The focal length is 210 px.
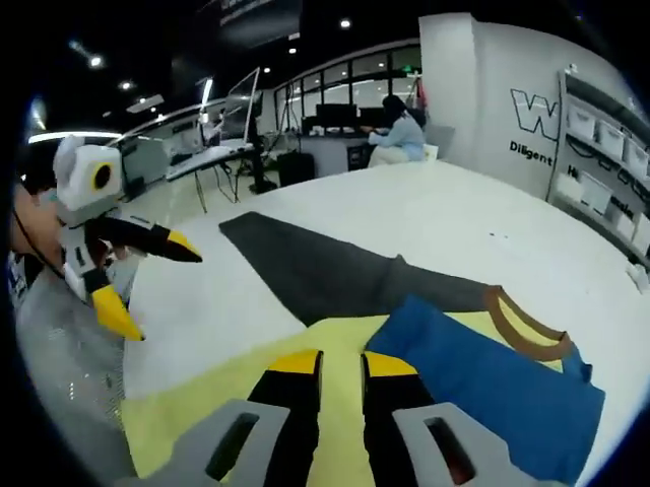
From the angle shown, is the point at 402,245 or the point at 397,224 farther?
the point at 397,224

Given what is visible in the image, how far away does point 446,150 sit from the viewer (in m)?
1.706

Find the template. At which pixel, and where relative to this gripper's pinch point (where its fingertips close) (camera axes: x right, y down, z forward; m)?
(315, 268), offset (-0.038, -0.037, 0.140)

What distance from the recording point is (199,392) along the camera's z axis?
5.19 inches

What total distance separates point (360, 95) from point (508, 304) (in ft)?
14.500

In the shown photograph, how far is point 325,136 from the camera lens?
2.132 metres

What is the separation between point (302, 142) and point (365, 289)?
2.598m

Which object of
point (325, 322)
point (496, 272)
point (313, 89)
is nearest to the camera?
point (325, 322)

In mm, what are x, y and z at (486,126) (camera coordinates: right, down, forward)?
(1652, -1403, 1619)

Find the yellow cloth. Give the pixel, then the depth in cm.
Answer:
(203, 406), 12.1 cm

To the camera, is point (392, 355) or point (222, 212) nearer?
point (392, 355)

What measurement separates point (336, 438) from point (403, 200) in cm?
44.7

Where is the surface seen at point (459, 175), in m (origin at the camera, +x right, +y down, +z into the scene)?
(0.474, -0.304, 0.694)

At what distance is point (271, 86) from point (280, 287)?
6853 millimetres

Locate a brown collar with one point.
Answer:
[523,324]

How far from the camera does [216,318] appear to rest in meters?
0.205

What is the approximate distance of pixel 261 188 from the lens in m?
0.774

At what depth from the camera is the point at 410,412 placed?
54 mm

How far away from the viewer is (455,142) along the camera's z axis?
1874mm

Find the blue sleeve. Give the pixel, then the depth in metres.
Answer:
(489,381), 0.125 metres

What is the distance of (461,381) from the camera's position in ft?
0.436
